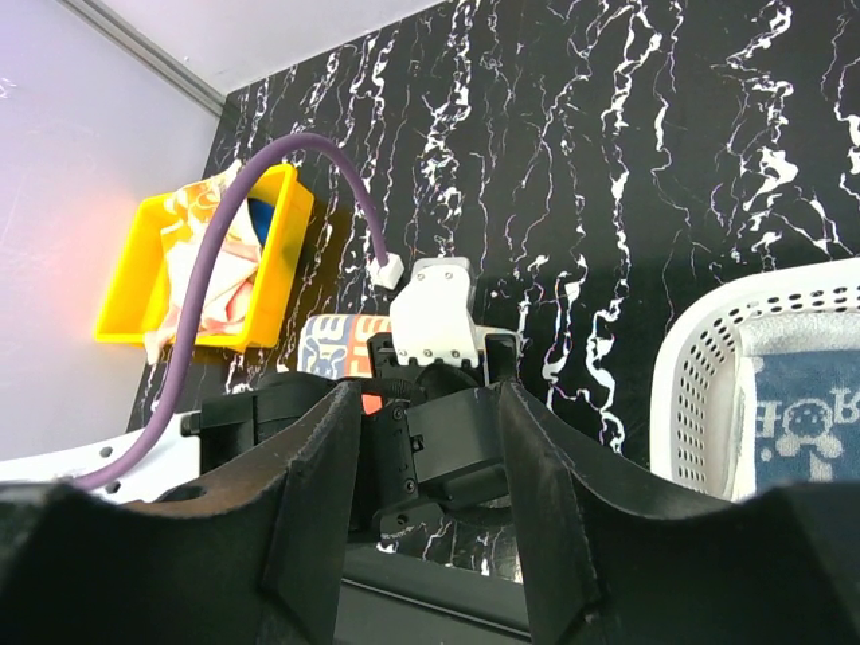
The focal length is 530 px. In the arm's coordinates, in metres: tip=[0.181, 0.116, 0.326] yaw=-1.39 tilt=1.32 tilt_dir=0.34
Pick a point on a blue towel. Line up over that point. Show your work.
Blue towel: pixel (808, 390)
Where the gripper would land: (656, 492)
Gap right in the picture ≈ 0.107 m
Gap up in the picture ≈ 0.046 m
Picture right, in the arm's axes = (cos(yaw), sin(yaw)) = (cos(-1.39), sin(-1.39)) = (0.180, -0.984)
Picture up, in the arm's axes = (-sin(yaw), cos(yaw)) = (0.984, 0.180)
Move = gap right × picture right + gap up × picture up = 0.107 × (0.180, -0.984) + 0.046 × (0.984, 0.180) = (0.065, -0.097) m
Goal = tip + move = (0.181, 0.116) + (0.065, -0.097) = (0.246, 0.019) m
Length of the move = √(0.065² + (-0.097)²) = 0.117 m
Lined up before moving (within 0.02 m)? 0.117 ≥ 0.02, so no
